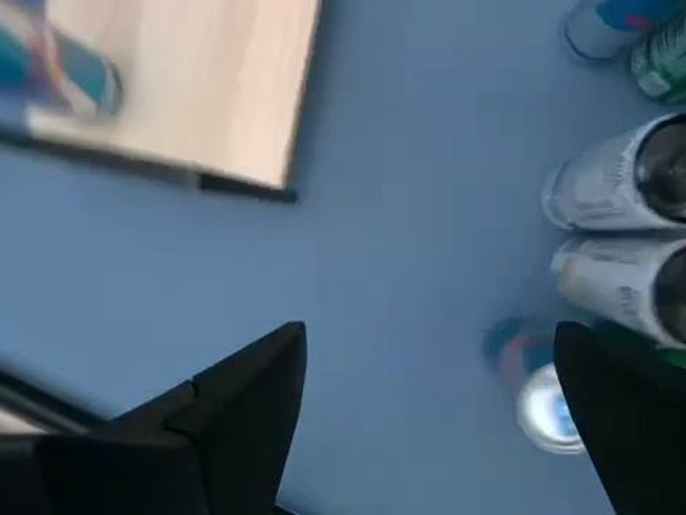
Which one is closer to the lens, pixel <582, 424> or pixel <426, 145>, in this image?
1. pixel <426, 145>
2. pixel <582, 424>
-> 2
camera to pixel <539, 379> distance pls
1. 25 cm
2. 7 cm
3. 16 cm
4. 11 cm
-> 1
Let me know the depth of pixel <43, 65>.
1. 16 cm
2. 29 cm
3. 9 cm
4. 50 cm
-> 2
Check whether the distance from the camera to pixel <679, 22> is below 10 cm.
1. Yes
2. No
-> 2
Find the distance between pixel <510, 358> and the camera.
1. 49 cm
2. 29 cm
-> 2
